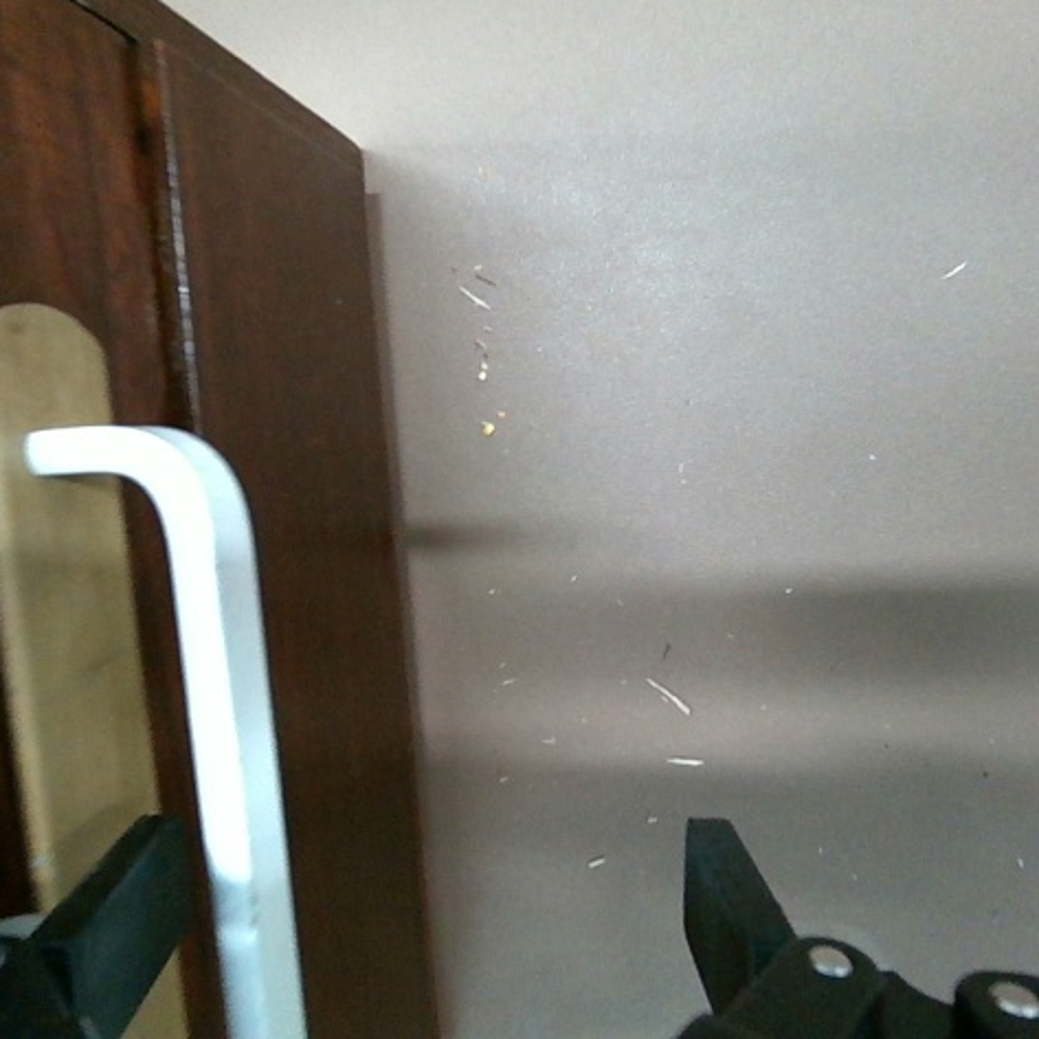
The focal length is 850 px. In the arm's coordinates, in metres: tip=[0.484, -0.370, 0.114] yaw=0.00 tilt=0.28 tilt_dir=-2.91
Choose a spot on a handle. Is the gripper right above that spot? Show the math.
Handle: at (227, 710)
Where the gripper would land: (554, 654)
Gap right in the image ≈ -0.023 m
Gap up in the image ≈ 0.037 m (measured in the arm's xy plane; from this camera angle, the point appears below the landing spot)
Image right, in the arm's axes = (cos(yaw), sin(yaw)) = (cos(0.00), sin(0.00)) = (1.000, 0.000)
Image up, in the arm's axes = (-sin(yaw), cos(yaw)) = (0.000, 1.000)
Move = gap right × image right + gap up × image up = -0.023 × (1.000, 0.000) + 0.037 × (0.000, 1.000) = (-0.023, 0.037) m
Target = tip + move = (0.484, -0.370) + (-0.023, 0.037) = (0.461, -0.333) m
Distance to move = √((-0.023)² + 0.037²) = 0.044 m
Lined up (within 0.02 m)? 0.044 ≥ 0.02, so no
